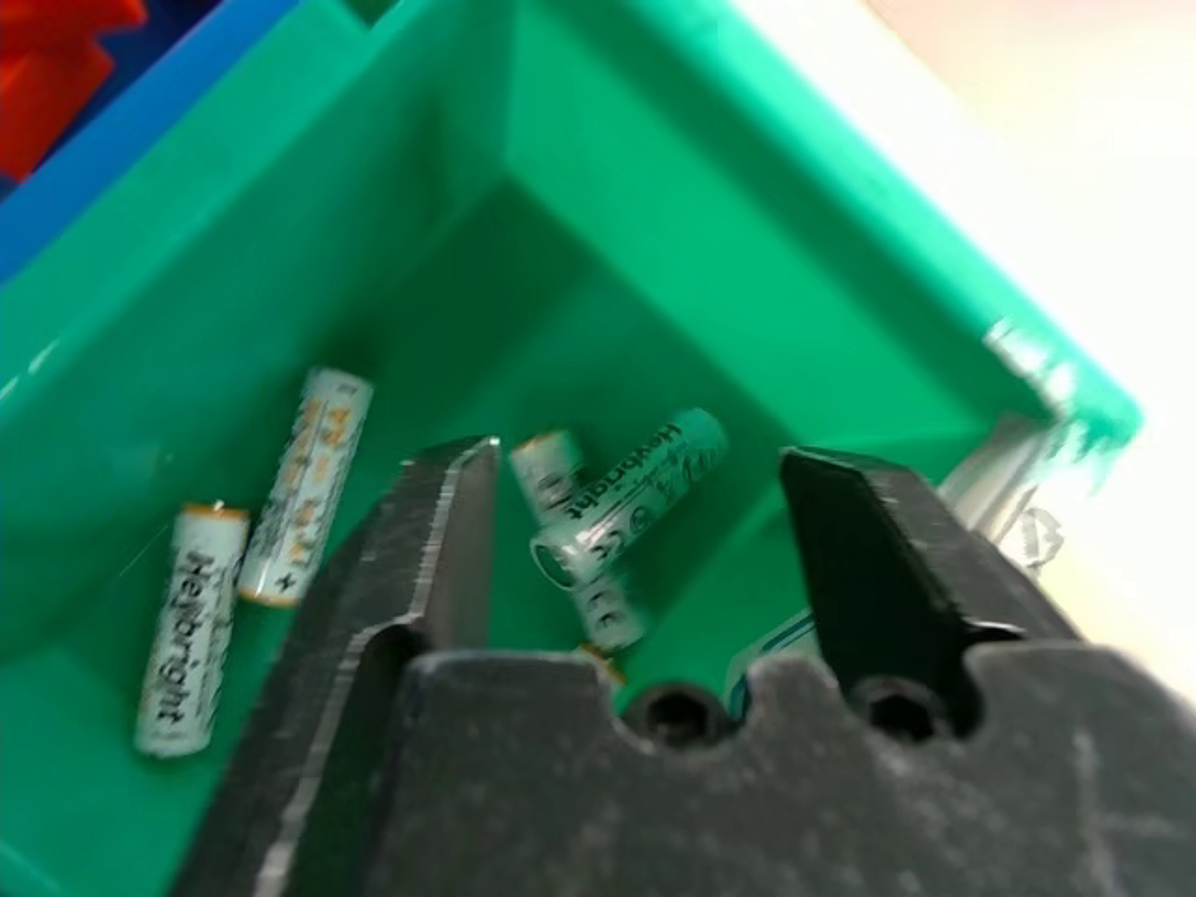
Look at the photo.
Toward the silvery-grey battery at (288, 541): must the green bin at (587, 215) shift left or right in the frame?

Left

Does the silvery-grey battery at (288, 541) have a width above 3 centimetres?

No

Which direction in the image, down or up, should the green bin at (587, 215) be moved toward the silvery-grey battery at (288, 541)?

Down

